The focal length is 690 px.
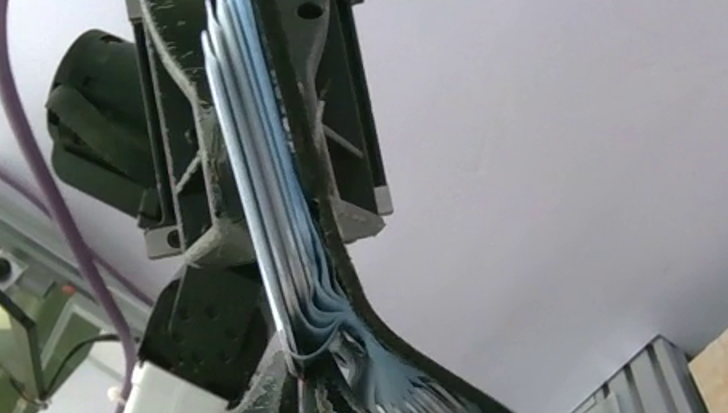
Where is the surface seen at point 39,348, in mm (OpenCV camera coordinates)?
(-321, 140, 654)

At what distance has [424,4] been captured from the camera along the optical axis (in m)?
0.583

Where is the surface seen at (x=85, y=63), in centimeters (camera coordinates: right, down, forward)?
(-11.8, -6.0, 29.2)

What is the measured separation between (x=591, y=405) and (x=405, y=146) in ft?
1.041

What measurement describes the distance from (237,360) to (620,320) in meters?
0.456

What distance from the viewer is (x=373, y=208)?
0.213 metres

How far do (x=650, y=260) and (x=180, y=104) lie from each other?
52.8 centimetres

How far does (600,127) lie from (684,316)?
0.200 m

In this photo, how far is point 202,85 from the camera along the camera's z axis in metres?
0.178

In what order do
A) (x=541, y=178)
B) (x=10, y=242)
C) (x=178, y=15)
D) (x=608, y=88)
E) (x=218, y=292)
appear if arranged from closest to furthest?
(x=178, y=15)
(x=218, y=292)
(x=608, y=88)
(x=541, y=178)
(x=10, y=242)

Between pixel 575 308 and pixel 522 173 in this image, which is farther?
pixel 575 308

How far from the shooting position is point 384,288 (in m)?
0.689

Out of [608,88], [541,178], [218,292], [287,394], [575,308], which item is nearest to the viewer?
[287,394]

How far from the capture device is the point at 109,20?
0.625 meters

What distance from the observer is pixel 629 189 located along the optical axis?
0.613 m

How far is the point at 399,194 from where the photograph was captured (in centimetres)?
65.1

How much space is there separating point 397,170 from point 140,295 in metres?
0.308

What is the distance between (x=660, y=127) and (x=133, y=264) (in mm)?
515

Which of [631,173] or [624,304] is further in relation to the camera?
[624,304]

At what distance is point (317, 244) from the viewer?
0.125 meters

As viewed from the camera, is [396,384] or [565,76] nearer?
[396,384]

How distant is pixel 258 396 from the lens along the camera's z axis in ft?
0.357

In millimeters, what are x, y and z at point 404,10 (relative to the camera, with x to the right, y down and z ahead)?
(32, -160, 587)
